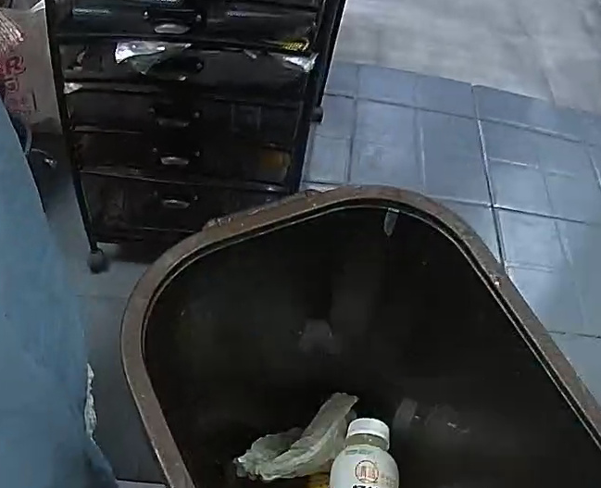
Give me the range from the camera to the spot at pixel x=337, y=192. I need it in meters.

~0.34 m

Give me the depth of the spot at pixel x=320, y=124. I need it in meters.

~1.23 m

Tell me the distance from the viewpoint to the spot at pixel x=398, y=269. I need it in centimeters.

~36 cm

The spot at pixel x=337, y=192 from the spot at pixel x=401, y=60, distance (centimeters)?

~147 cm

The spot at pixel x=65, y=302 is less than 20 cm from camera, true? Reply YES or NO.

NO

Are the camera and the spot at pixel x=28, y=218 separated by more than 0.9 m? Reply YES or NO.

NO

